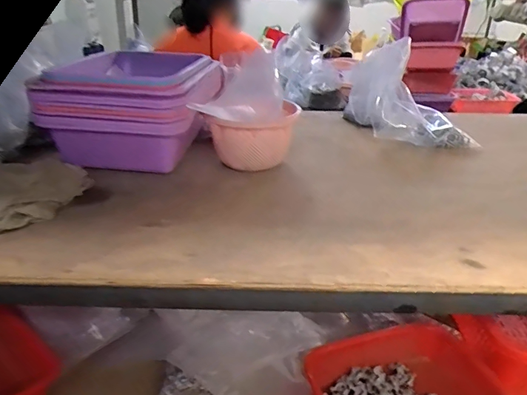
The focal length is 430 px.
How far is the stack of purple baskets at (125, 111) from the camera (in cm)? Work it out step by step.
Opposite edges: (26, 84), (219, 92)
Real span ≈ 32.2 cm
Span in pixels = √((219 − 26)² + (92 − 84)²) = 193 px
Distance = focal length × real span / span in pixels = 430 × 32.2 / 193 = 71.7 cm
